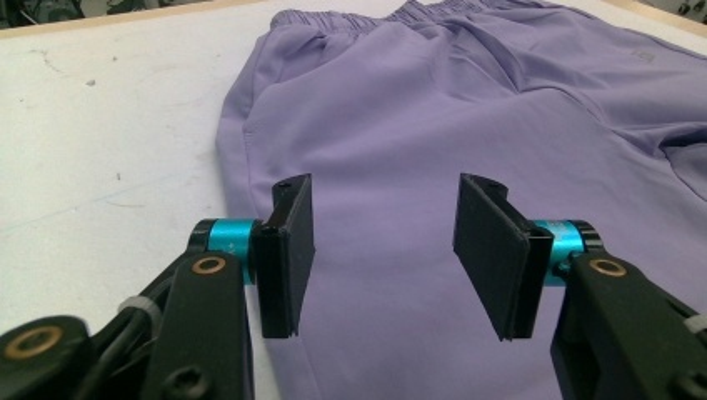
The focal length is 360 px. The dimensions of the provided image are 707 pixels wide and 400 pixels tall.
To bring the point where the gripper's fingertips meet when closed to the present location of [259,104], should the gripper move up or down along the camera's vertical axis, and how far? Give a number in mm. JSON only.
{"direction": "up", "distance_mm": 68}

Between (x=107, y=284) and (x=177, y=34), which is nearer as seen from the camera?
(x=107, y=284)

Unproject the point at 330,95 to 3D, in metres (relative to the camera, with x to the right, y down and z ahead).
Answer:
(-0.015, -0.069, 0.239)

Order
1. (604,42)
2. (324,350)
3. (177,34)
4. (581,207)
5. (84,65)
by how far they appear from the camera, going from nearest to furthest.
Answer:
1. (324,350)
2. (581,207)
3. (84,65)
4. (177,34)
5. (604,42)

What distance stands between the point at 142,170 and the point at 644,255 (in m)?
0.246

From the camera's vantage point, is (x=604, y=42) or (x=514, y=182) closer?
(x=514, y=182)

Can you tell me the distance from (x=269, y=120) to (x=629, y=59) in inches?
12.46

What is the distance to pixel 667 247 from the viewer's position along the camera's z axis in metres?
0.170

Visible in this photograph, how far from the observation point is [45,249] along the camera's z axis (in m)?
0.149

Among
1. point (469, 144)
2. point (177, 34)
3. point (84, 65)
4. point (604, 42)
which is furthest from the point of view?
point (604, 42)

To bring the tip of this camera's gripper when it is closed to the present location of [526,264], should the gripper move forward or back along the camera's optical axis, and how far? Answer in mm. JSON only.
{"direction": "back", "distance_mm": 38}

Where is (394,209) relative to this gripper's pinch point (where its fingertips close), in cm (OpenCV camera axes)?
(1.0, -0.3, 6.2)

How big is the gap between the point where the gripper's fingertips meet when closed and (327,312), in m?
0.048

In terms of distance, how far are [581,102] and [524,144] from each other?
0.261 feet

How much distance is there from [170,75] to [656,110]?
34.2 centimetres

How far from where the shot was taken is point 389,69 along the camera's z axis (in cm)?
25.8

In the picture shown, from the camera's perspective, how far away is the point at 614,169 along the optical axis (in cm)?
20.8

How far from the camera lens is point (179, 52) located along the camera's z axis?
0.889ft

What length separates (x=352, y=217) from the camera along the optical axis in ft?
0.561

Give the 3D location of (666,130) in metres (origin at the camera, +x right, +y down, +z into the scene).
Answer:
(0.208, -0.046, 0.239)

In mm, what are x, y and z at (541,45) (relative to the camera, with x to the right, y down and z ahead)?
(166, -137, 318)

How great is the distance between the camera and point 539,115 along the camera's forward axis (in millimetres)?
241

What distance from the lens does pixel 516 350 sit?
132 millimetres

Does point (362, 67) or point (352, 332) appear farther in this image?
point (362, 67)

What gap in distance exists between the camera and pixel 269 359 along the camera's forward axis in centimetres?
12.6

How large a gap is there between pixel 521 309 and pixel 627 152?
0.200 m

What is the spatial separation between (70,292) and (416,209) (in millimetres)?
147
